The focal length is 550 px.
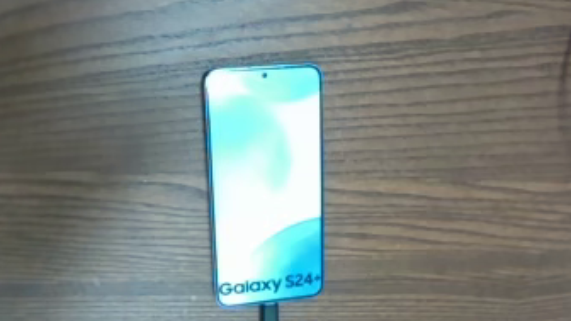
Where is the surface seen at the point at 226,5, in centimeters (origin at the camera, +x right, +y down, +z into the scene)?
(-3.7, -9.5, 33.7)

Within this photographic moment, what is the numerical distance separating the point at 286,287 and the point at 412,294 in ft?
0.335

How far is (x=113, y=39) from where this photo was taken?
320mm

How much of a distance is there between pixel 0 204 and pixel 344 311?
246mm

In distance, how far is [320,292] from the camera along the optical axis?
1.265 feet

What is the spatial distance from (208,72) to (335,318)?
0.651 ft

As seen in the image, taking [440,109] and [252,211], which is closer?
[252,211]

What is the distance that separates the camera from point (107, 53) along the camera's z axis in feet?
1.051

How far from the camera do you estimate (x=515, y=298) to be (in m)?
0.448

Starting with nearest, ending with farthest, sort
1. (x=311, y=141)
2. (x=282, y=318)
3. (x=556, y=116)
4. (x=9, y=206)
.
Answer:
(x=9, y=206) → (x=311, y=141) → (x=282, y=318) → (x=556, y=116)

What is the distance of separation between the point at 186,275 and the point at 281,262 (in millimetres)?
64

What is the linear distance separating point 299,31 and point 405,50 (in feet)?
0.243

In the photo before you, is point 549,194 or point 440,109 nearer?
point 440,109

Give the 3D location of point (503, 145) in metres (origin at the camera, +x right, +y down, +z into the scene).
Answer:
(0.153, -0.011, 0.417)

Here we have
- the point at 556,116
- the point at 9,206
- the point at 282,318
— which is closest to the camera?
the point at 9,206

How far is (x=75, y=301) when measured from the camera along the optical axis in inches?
13.51

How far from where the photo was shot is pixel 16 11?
30.0cm

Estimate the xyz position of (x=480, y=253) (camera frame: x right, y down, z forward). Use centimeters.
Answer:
(14.2, 6.9, 43.0)

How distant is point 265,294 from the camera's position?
0.372 m

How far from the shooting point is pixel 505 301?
1.463ft

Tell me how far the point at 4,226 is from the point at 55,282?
0.159 ft

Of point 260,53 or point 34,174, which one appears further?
point 260,53

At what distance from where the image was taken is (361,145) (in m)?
0.383
